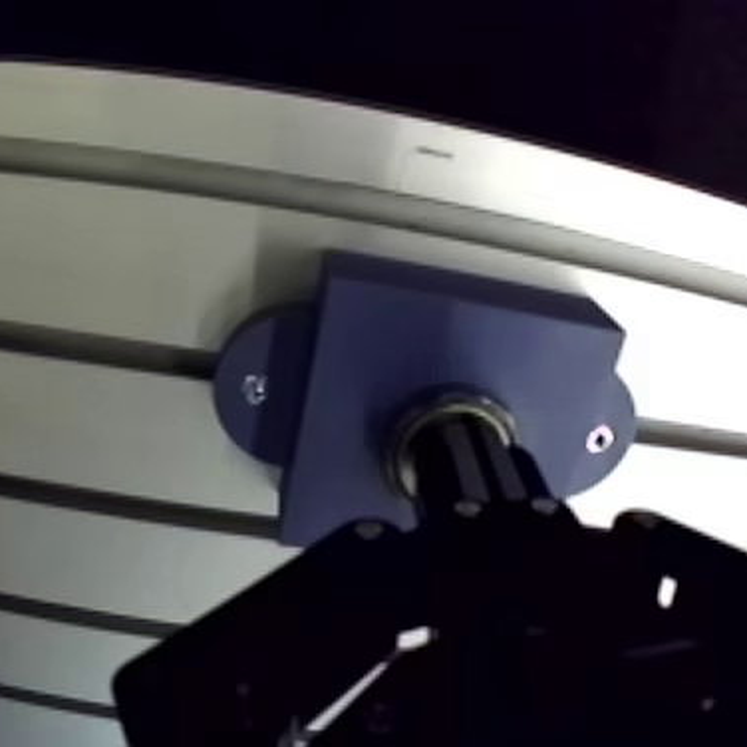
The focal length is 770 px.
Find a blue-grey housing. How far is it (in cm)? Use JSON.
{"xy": [461, 358], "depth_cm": 17.9}
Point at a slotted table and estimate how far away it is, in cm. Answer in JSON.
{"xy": [94, 418], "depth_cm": 20.9}
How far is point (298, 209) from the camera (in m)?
0.188
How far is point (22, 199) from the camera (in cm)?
18.0
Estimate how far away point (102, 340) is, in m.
0.205
